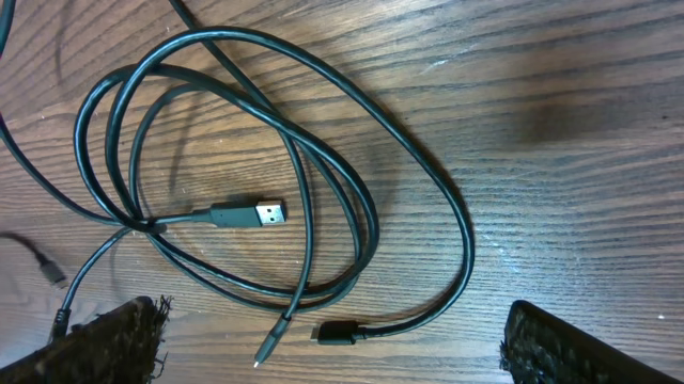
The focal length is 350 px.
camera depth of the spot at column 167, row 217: 8 inches
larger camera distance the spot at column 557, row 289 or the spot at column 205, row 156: the spot at column 205, row 156
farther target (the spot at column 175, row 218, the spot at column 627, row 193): the spot at column 175, row 218
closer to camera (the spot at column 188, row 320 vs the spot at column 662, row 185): the spot at column 662, row 185
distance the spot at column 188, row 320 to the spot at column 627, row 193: 11 inches
